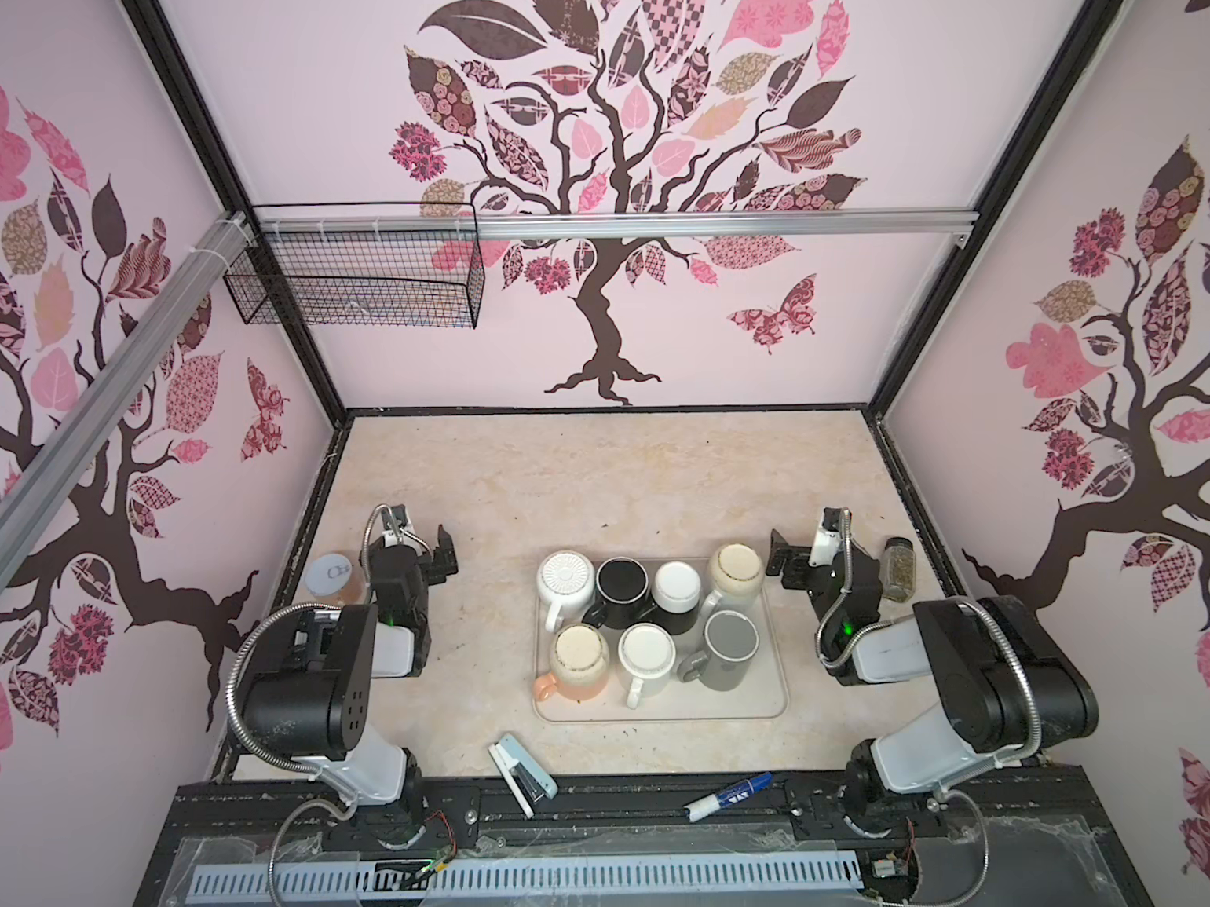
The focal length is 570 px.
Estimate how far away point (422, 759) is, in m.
0.797
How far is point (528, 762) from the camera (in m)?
0.775
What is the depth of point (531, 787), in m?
0.757
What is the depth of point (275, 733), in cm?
45.1
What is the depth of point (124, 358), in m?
0.675
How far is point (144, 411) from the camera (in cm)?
73.2
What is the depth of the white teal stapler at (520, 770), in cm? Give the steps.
Actual size ≈ 10.0 cm
Opposite edges: (495, 740), (544, 801)
Size in the image = √((544 − 495)² + (801 − 740)²) = 78 px
Distance from the camera = focal length × actual size / size in the image = 570 × 10.0 / 78 = 73.1 cm
